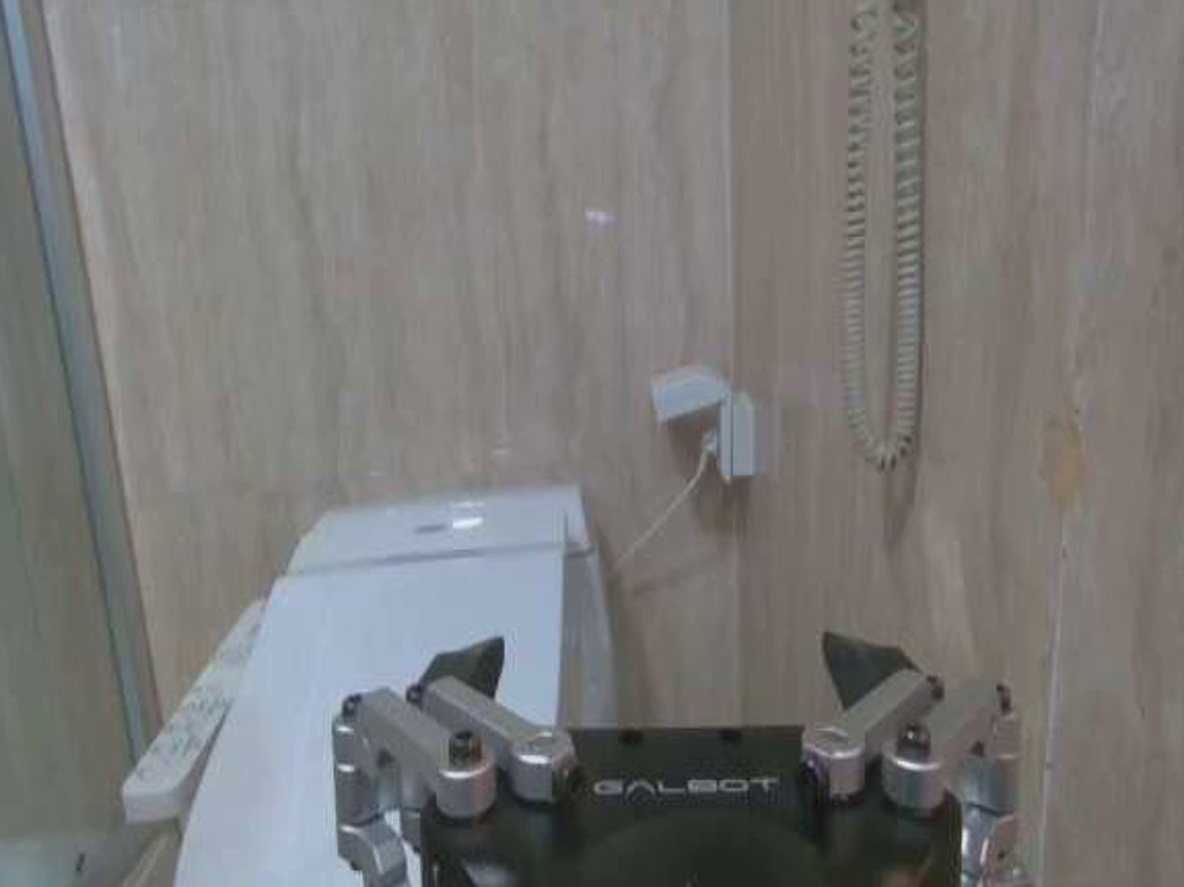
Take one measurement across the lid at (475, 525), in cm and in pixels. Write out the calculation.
Real size ≈ 38.8 cm
Edge pixels: (301, 539), (584, 517)
Size in pixels = √((584 − 301)² + (539 − 517)²) = 284 px
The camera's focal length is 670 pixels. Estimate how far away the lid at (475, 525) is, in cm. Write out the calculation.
Depth = focal length × real size ÷ size in pixels = 670 × 38.8 ÷ 284 = 91.5 cm
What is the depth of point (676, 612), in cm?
114.2
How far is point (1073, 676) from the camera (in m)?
0.323
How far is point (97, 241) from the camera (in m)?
1.019
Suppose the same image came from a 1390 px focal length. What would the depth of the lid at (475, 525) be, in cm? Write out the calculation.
Depth = focal length × real size ÷ size in pixels = 1390 × 38.8 ÷ 284 = 189.9 cm
